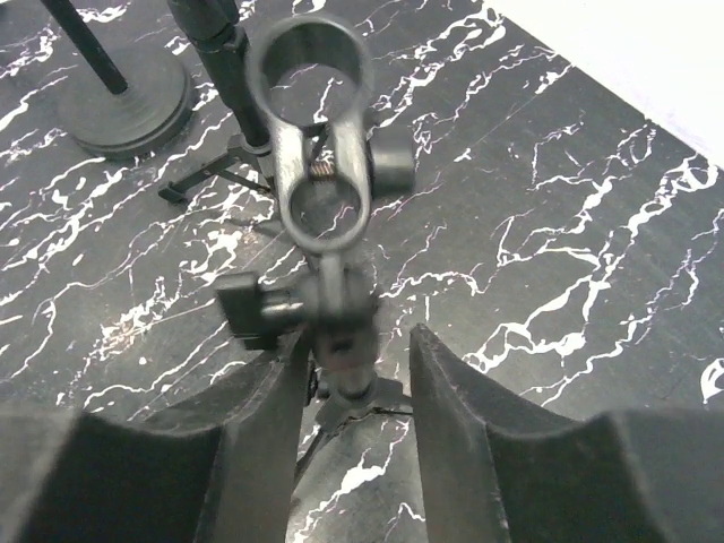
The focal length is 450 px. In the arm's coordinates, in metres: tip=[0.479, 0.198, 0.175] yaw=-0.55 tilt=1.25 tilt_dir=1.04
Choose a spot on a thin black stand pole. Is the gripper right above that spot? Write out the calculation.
Thin black stand pole: at (71, 28)
Spot straight below the gripper: (358, 334)
Error right in the picture ≈ -0.211 m
Error up in the picture ≈ 0.241 m
Picture right, in the arm's axes = (cos(yaw), sin(yaw)) = (cos(-0.55), sin(-0.55)) = (0.853, -0.523)
Picture up, in the arm's axes = (-sin(yaw), cos(yaw)) = (0.523, 0.853)
Move = error right × picture right + error up × picture up = -0.211 × (0.853, -0.523) + 0.241 × (0.523, 0.853) = (-0.054, 0.316) m
New position = tip + move = (0.479, 0.198) + (-0.054, 0.316) = (0.425, 0.514) m
Length of the move = √((-0.054)² + 0.316²) = 0.321 m
Lined up (within 0.02 m)? 0.321 ≥ 0.02, so no
